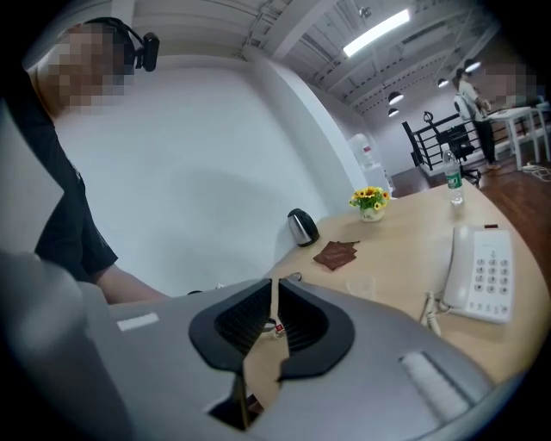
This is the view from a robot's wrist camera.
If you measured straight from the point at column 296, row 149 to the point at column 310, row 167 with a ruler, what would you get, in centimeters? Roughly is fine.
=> roughly 21 cm
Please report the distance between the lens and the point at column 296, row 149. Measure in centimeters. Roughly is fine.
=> roughly 111 cm
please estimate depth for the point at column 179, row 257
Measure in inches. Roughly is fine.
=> roughly 20 in
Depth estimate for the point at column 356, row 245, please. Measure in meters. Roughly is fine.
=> roughly 0.50 m
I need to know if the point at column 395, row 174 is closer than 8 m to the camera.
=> yes
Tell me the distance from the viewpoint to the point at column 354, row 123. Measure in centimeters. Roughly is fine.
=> roughly 301 cm
